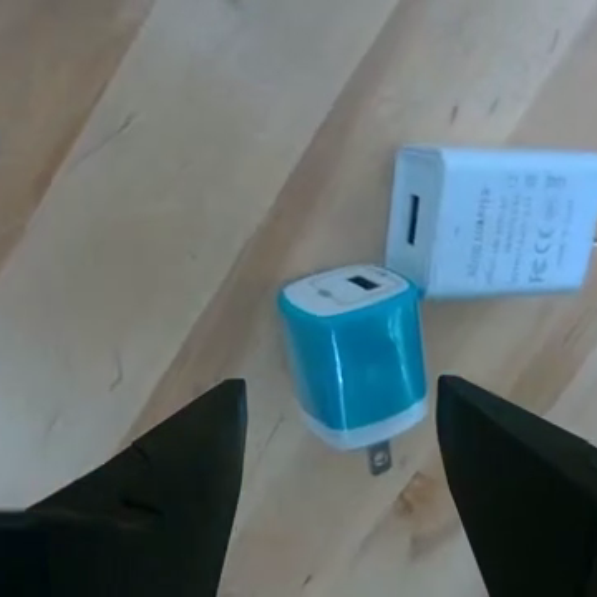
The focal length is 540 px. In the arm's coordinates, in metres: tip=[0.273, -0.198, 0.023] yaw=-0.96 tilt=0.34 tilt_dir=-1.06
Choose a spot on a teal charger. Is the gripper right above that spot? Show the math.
Teal charger: at (357, 352)
Spot straight below the gripper: (330, 379)
Gap right in the picture: about 0.005 m
Gap up in the picture: about 0.006 m
Picture right, in the arm's axes = (cos(yaw), sin(yaw)) = (cos(-0.96), sin(-0.96)) = (0.574, -0.819)
Picture up, in the arm's axes = (-sin(yaw), cos(yaw)) = (0.819, 0.574)
Move = gap right * picture right + gap up * picture up = 0.005 * (0.574, -0.819) + 0.006 * (0.819, 0.574) = (0.008, -0.001) m
Goal = tip + move = (0.273, -0.198) + (0.008, -0.001) = (0.281, -0.199) m
Length of the move = sqrt(0.008^2 + (-0.001)^2) = 0.008 m
Lined up (within 0.02 m)? 0.008 < 0.02, so yes
